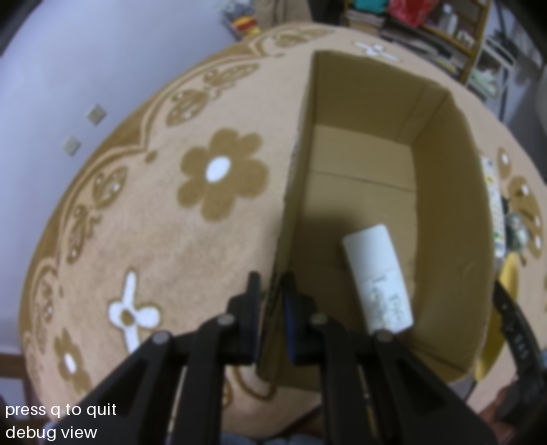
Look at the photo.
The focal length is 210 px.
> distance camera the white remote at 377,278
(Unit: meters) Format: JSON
{"estimate_m": 0.155}
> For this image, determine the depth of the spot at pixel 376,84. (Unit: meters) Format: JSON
{"estimate_m": 0.153}
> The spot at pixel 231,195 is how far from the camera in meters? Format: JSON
{"estimate_m": 0.223}
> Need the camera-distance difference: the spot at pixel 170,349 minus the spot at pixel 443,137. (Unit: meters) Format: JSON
{"estimate_m": -0.086}
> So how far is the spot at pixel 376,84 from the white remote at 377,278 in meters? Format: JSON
{"estimate_m": 0.176}
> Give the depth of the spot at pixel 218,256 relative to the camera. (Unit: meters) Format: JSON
{"estimate_m": 0.204}
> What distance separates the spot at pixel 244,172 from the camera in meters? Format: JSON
{"estimate_m": 0.229}
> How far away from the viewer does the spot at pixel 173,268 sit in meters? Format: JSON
{"estimate_m": 0.205}
